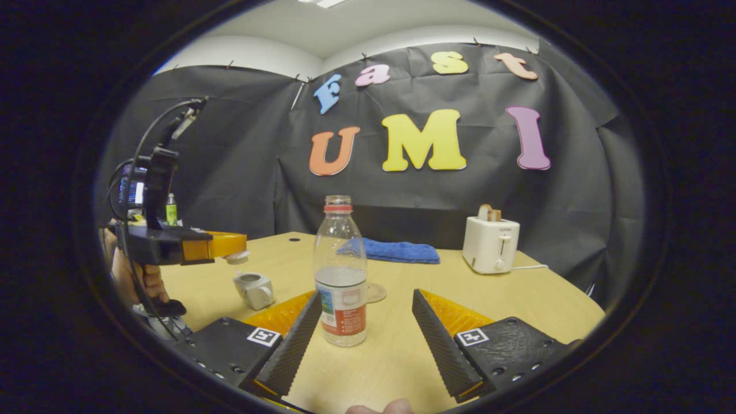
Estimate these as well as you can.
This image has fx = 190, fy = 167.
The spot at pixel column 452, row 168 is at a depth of sixty-two centimetres.
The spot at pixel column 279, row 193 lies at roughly one hundred eight centimetres from the camera.
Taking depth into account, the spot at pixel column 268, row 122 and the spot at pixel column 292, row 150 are thirty-five centimetres apart.
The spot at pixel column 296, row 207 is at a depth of one hundred one centimetres.
